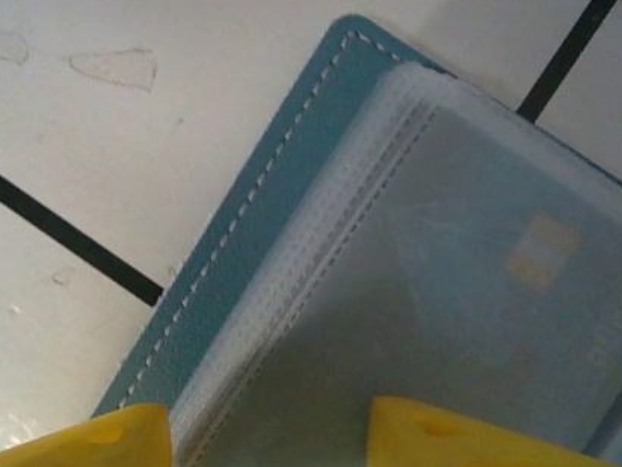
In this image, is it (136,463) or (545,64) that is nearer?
(136,463)

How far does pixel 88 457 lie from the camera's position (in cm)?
7.2

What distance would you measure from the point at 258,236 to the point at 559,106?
2.35 inches

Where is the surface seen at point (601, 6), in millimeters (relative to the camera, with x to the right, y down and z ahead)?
(53, -41, 112)

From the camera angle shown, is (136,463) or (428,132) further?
(428,132)

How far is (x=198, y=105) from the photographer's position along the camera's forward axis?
0.338ft

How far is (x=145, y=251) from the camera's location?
0.336 feet

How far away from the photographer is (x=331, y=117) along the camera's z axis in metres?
0.099

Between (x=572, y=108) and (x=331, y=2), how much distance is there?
0.156ft

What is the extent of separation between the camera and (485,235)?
0.098 meters

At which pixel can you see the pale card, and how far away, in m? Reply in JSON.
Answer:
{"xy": [527, 298], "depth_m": 0.098}

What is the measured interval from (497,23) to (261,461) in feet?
0.281

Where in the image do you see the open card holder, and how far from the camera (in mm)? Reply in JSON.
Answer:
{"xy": [225, 253], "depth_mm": 98}

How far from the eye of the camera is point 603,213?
0.324ft

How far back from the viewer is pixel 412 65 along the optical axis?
10.1 centimetres

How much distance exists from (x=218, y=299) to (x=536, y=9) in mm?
77

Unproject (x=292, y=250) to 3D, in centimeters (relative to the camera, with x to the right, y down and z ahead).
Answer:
(-0.3, 0.3, 9.7)

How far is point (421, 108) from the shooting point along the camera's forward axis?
99mm
